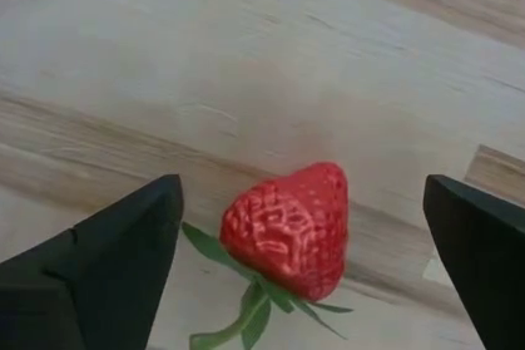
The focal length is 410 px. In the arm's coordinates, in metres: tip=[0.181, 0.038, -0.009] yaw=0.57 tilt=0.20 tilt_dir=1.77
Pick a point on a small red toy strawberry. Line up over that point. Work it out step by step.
Small red toy strawberry: at (288, 227)
Spot straight below the gripper: (315, 192)
Gap right in the picture ≈ -0.009 m
Gap up in the picture ≈ 0.000 m
Picture right, in the arm's axes = (cos(yaw), sin(yaw)) = (cos(0.57), sin(0.57)) = (0.842, 0.540)
Picture up, in the arm's axes = (-sin(yaw), cos(yaw)) = (-0.540, 0.842)
Move = gap right · picture right + gap up · picture up = -0.009 · (0.842, 0.540) + 0.000 · (-0.540, 0.842) = (-0.008, -0.005) m
Target = tip + move = (0.181, 0.038) + (-0.008, -0.005) = (0.173, 0.033) m
Distance to move = √((-0.008)² + (-0.005)²) = 0.009 m
Lined up to begin with (within 0.02 m)? 0.009 < 0.02, so yes
